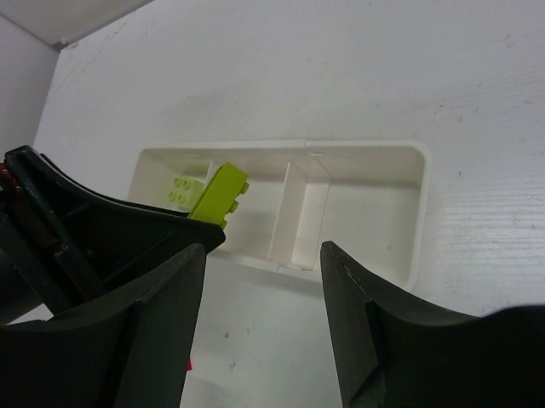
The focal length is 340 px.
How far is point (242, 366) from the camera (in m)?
0.296
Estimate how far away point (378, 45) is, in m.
0.311
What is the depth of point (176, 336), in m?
0.106
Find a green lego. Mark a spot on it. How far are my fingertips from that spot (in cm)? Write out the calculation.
Where the fingertips would meet: at (262, 249), depth ≈ 14.9 cm
Green lego: at (227, 183), depth ≈ 23.3 cm
Forward = object depth - fingertip depth = 23.3 - 14.9 = 8.4 cm
Right of the fingertips ≈ -2.7 cm
Down from the fingertips ≈ -3.5 cm
Straight-line distance = √(forward² + right² + down²) = √(8.4² + (-2.7)² + (-3.5)²) = 9.5 cm
